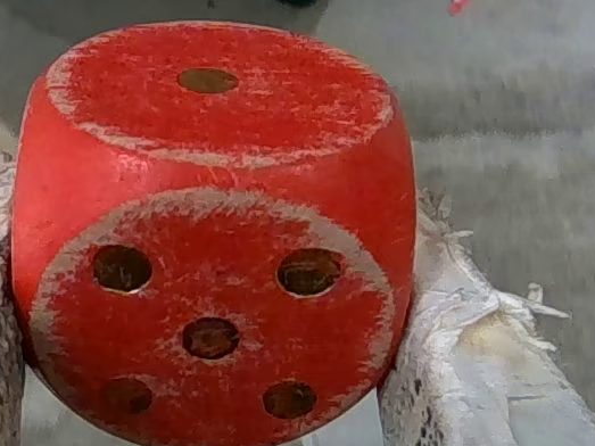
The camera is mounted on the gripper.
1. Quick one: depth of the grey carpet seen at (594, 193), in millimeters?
840 millimeters or so.
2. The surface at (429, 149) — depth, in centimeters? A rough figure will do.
It's 84 centimeters away.
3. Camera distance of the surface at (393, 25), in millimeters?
Looks like 905 millimeters.
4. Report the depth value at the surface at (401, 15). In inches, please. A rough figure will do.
That's 36 inches.
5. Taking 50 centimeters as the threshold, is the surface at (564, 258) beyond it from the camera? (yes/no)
Yes
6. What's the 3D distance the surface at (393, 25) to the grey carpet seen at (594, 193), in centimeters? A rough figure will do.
28 centimeters
